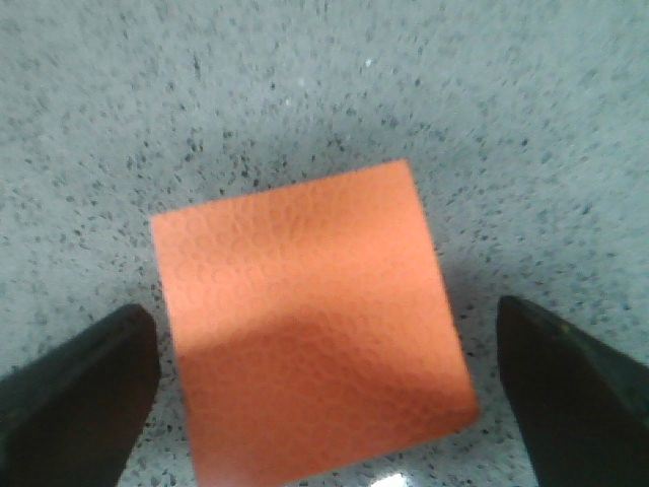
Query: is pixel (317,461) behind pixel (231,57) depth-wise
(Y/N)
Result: N
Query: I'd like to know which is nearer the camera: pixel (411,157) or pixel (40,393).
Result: Pixel (40,393)
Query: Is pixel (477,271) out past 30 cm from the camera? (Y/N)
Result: N
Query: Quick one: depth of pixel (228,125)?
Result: About 18.0 cm
